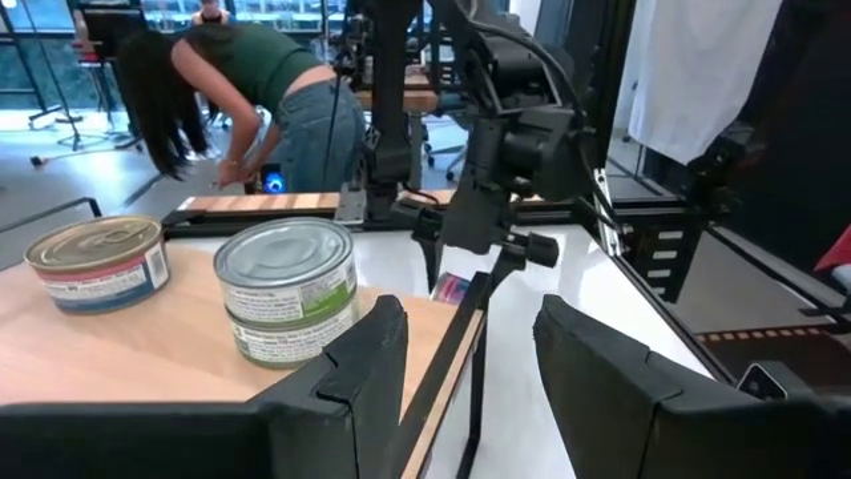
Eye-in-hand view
the tin at 99,261 lateral side vs the fingertips	Left.
the tin at 99,261 approach depth from the fingertips	18.0cm.
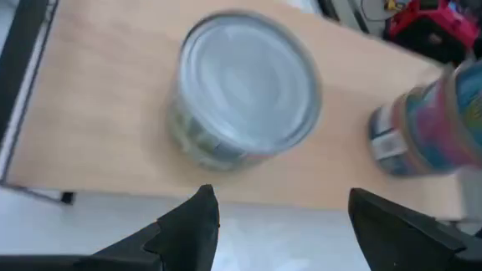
the tin at 244,113 lateral side vs the fingertips	Left.
the tin at 244,113 approach depth from the fingertips	5.6cm.
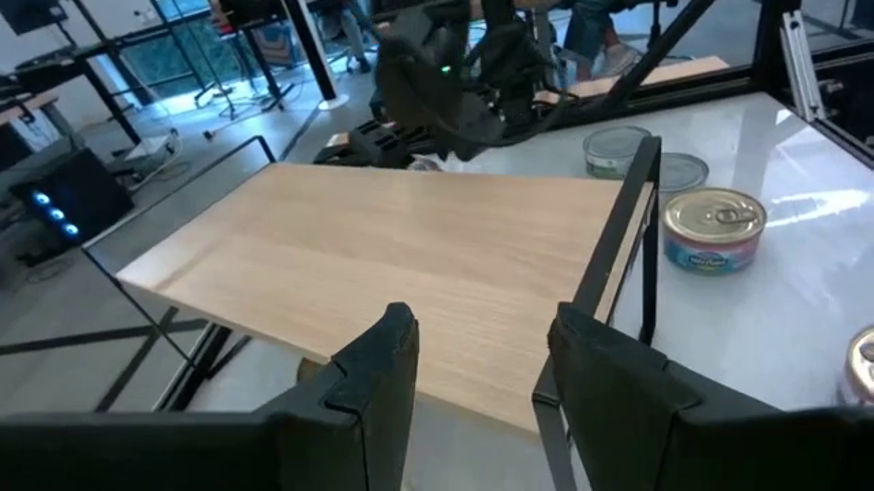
the gold-lidded tin at 851,390 lateral side vs the fingertips	Right.
the gold-lidded tin at 851,390 approach depth from the fingertips	14.2cm.
